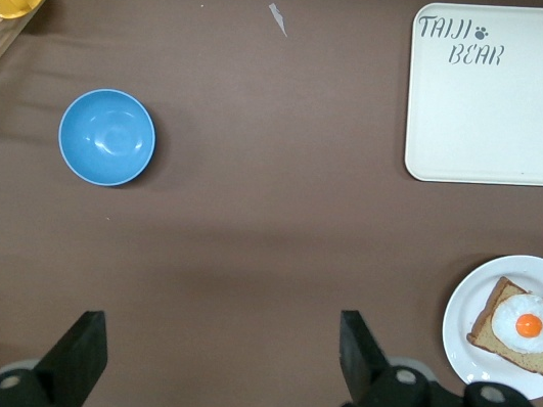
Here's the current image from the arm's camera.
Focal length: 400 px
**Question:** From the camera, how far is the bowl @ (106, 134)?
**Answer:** 586 mm

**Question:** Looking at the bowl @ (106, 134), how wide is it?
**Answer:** 132 mm

